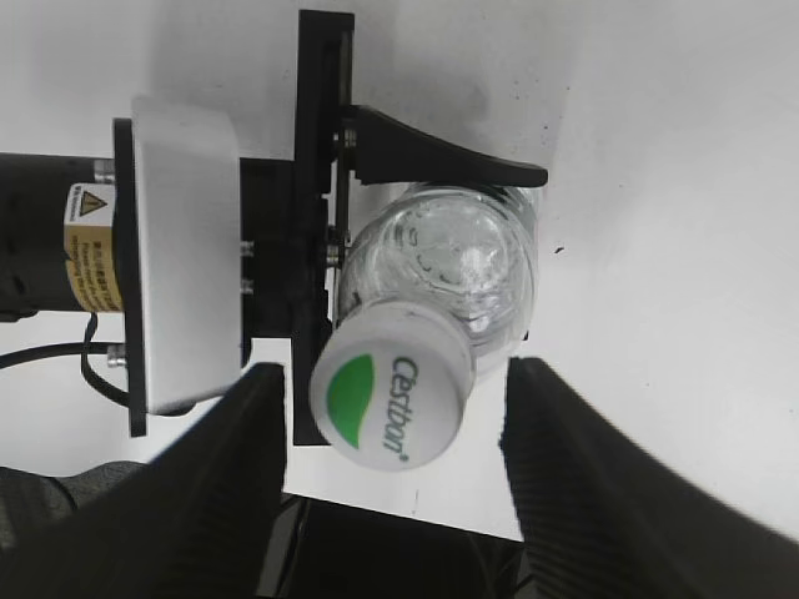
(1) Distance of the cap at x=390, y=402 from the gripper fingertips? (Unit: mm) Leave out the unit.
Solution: 2
